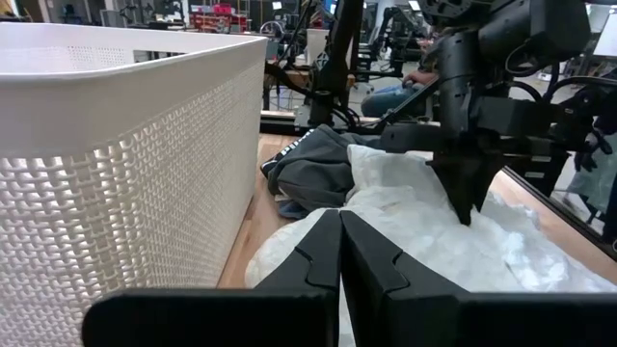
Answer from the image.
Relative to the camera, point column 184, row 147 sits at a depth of 177 mm.
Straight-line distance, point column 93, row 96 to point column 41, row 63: 426 mm.
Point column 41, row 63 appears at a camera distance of 406 mm.
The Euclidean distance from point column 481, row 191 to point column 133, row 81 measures 325 mm.
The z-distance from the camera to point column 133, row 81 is 119 mm.
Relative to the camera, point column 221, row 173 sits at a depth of 264 mm.
